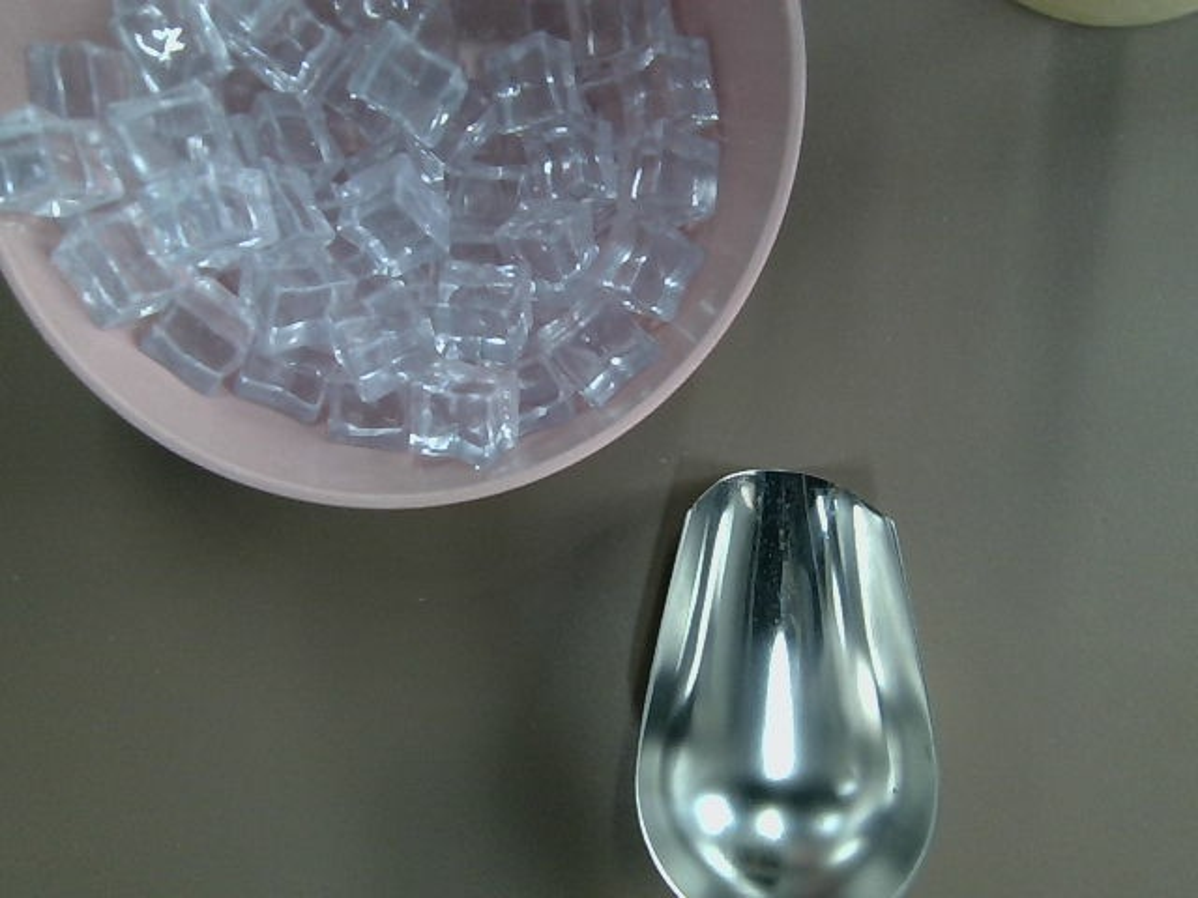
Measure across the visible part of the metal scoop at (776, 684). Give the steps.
Real size ≈ 9.3 cm
Edges: (648, 684), (923, 684)
Apparent size = 923 - 648 = 275 px
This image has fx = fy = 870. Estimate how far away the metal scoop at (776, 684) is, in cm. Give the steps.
Depth = focal length * real size / apparent size = 870 * 9.3 / 275 = 29.4 cm
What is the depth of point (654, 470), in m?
0.31
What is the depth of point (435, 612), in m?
0.31
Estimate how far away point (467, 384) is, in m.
0.23
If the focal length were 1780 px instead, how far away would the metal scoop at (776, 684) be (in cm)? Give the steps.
Depth = focal length * real size / apparent size = 1780 * 9.3 / 275 = 60.2 cm
